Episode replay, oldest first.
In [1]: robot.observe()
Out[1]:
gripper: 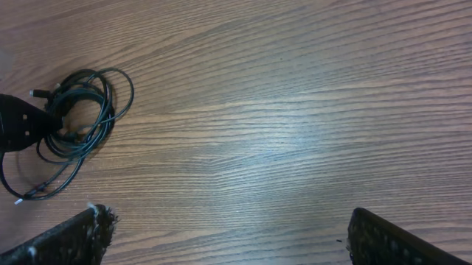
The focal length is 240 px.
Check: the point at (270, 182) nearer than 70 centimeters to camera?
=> Yes
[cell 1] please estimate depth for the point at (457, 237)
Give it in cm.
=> 24.4
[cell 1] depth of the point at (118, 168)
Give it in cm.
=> 35.1
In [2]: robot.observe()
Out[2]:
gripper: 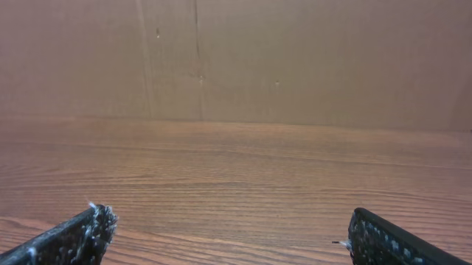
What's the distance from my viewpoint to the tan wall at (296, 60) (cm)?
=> 56.5
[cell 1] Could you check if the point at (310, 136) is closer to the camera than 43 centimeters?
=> Yes
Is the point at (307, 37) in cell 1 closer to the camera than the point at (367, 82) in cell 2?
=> Yes
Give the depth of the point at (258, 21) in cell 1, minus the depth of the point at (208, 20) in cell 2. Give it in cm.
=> -22.3
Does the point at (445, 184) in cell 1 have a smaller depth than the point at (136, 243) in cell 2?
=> Yes
